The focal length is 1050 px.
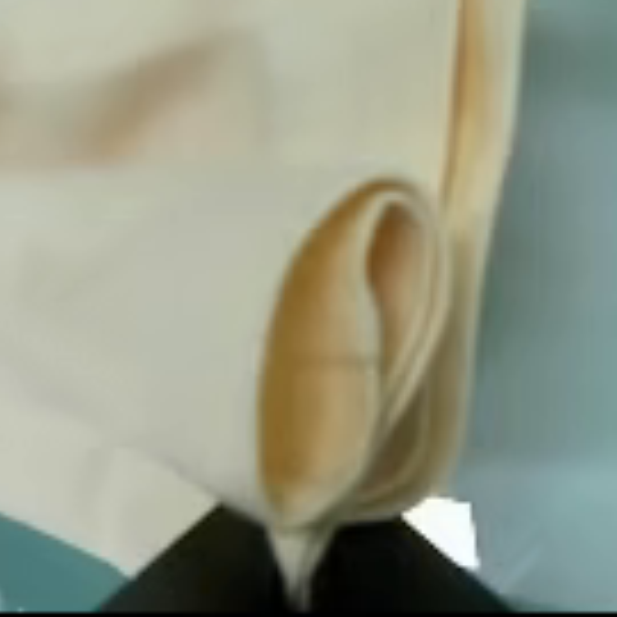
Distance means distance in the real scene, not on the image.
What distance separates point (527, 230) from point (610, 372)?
3.4 cm

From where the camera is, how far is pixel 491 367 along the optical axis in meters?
0.233

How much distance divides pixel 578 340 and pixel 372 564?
0.091 metres

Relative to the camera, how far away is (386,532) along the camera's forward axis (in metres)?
0.159

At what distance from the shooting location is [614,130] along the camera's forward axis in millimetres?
195

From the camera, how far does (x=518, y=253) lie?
8.57 inches

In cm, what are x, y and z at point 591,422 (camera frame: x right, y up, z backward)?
(6.0, -2.4, -22.5)

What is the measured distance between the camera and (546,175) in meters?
0.205

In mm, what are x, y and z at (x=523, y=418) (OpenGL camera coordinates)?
(48, -24, -234)

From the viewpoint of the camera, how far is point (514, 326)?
0.226 meters

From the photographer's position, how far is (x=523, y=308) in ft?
0.730

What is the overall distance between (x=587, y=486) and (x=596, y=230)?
0.200 ft

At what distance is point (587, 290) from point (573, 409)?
0.029 m

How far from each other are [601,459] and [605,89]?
0.269 feet

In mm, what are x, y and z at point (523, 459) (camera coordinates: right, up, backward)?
(49, -34, -239)

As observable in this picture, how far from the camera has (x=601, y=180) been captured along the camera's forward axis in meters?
0.201

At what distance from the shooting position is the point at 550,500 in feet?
0.788
